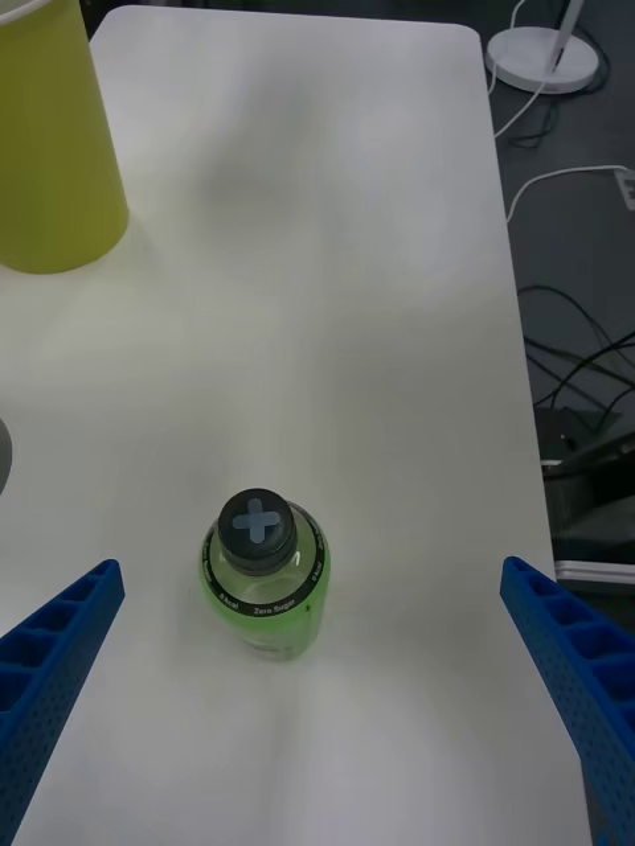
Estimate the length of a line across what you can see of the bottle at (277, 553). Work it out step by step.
True span ≈ 6.3 cm
Edges: (235, 632), (302, 510)
Apparent span = √((302 - 235)² + (632 - 510)²) = 139 px
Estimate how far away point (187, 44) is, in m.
0.813
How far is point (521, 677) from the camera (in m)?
0.361
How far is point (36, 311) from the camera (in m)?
0.529
